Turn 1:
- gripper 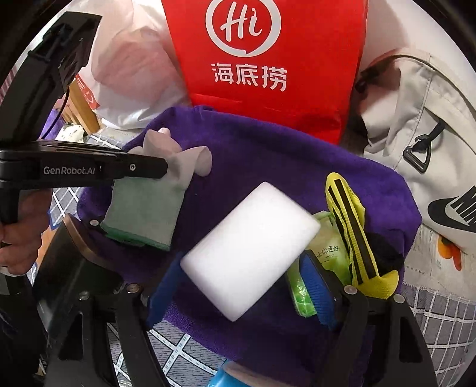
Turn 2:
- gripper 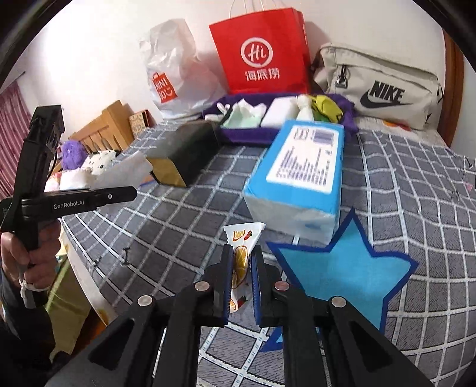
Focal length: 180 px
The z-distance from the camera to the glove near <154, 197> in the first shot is 15.5 cm.
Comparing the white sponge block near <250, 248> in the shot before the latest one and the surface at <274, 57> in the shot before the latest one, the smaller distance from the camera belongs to the white sponge block near <250, 248> in the shot before the latest one.
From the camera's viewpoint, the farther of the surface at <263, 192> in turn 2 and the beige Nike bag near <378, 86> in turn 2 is the beige Nike bag near <378, 86> in turn 2.
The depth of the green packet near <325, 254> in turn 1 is 12.1 cm.
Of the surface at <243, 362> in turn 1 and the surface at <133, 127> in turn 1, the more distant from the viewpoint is the surface at <133, 127> in turn 1.
